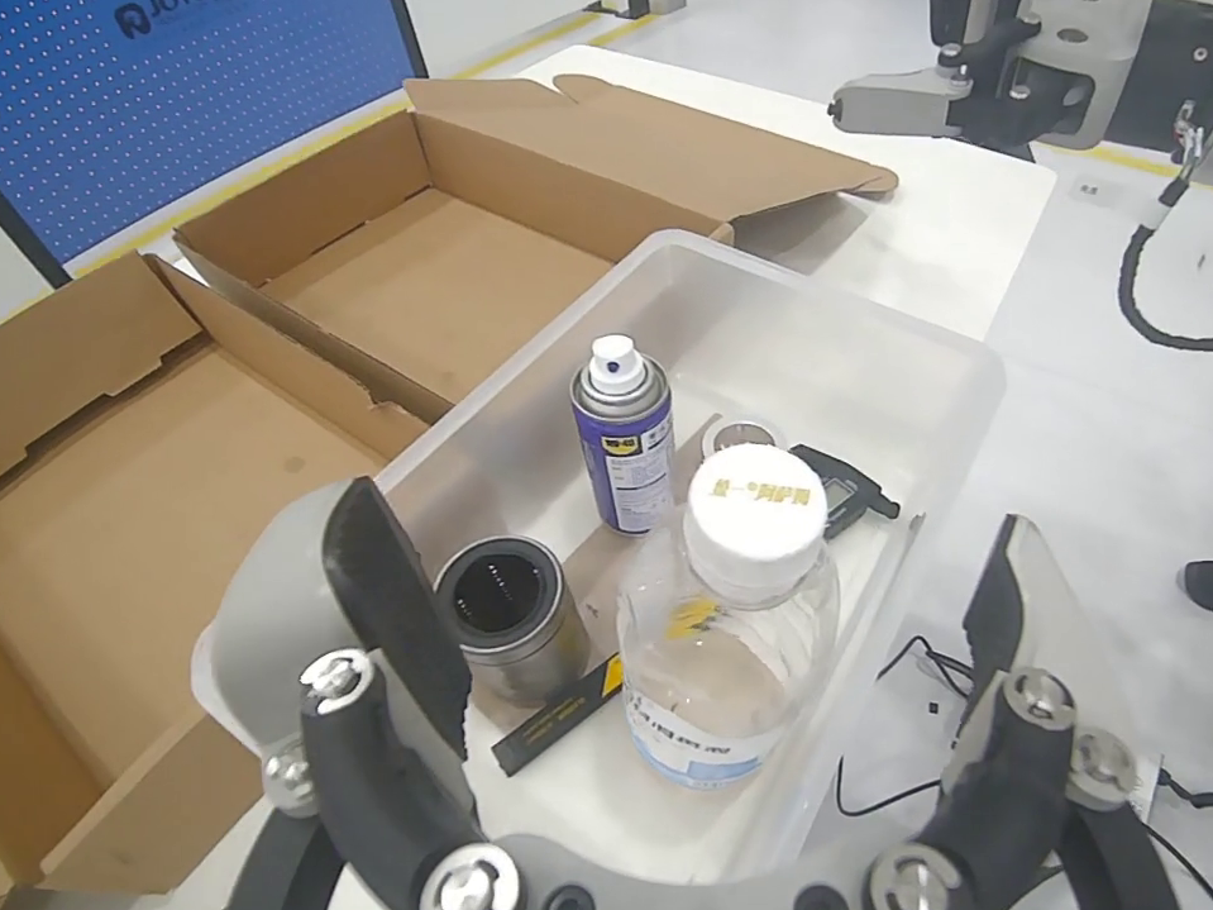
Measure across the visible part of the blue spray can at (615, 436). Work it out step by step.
Real size ~ 4.3 cm
Edges: (580, 446), (672, 422)
Apparent size = sqrt((672 - 580)**2 + (446 - 422)**2) = 95 px
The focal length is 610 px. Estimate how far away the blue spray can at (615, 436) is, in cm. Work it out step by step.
Distance = focal length * real size / apparent size = 610 * 4.3 / 95 = 27.6 cm
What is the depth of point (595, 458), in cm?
28.0
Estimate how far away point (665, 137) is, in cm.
56.9
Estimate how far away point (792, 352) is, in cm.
35.2
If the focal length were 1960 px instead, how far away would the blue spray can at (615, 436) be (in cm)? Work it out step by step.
Distance = focal length * real size / apparent size = 1960 * 4.3 / 95 = 88.7 cm
